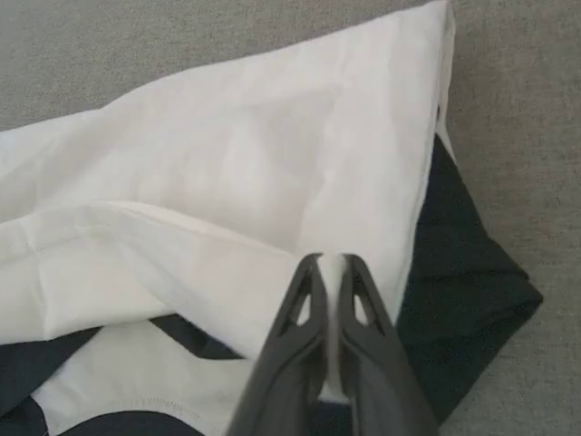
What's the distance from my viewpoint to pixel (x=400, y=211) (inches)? About 5.5 in.
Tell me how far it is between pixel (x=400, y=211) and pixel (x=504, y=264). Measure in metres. About 0.048 m.
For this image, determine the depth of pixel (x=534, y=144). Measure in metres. About 0.177 m.
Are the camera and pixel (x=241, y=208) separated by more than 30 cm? No.
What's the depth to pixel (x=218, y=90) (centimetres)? About 22.2 cm.
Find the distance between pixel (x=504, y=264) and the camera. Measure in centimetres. About 15.5 cm.
